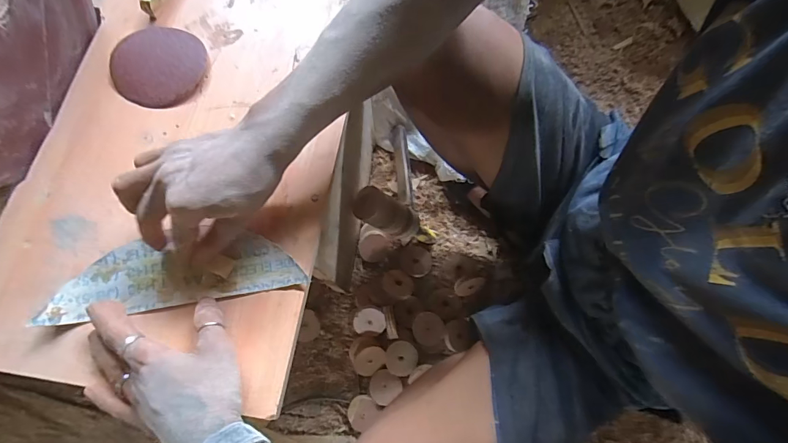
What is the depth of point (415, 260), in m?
0.652
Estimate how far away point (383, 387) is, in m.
0.595
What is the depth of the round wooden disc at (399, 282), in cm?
63.8
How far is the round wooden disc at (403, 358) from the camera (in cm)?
60.1
